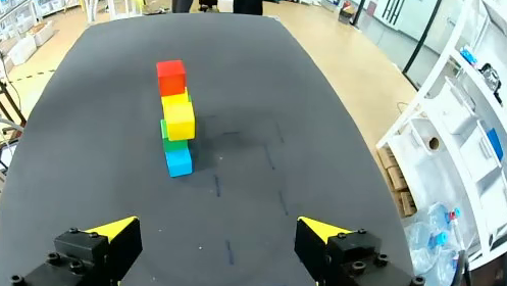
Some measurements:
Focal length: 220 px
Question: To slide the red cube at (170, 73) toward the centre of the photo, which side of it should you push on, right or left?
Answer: left

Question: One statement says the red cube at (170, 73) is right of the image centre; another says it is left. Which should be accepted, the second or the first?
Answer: the second

